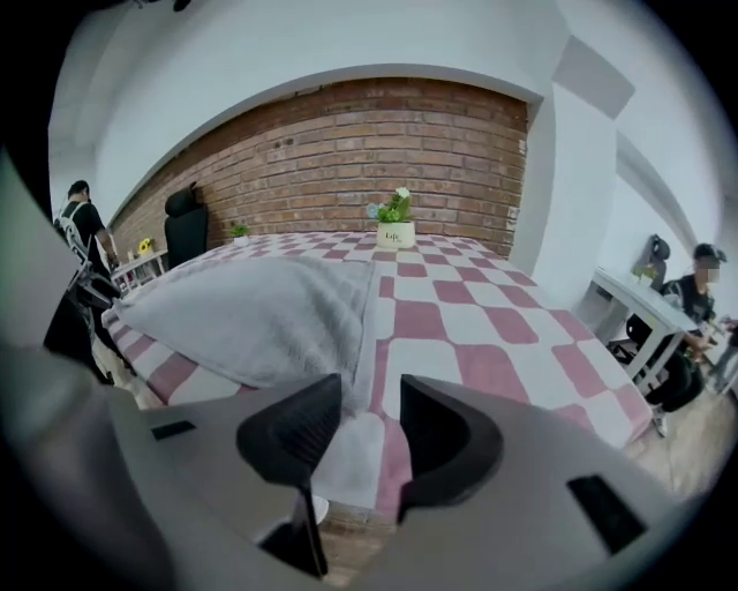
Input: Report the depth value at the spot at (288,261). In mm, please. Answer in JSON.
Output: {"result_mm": 418}
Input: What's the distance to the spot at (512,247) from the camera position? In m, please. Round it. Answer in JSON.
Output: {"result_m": 0.70}
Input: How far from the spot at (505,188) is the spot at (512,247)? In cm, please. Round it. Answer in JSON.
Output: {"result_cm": 28}
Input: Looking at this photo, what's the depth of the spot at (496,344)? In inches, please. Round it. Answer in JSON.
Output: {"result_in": 7}
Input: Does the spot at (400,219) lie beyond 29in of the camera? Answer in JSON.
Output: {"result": false}
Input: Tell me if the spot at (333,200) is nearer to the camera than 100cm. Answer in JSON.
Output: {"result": true}
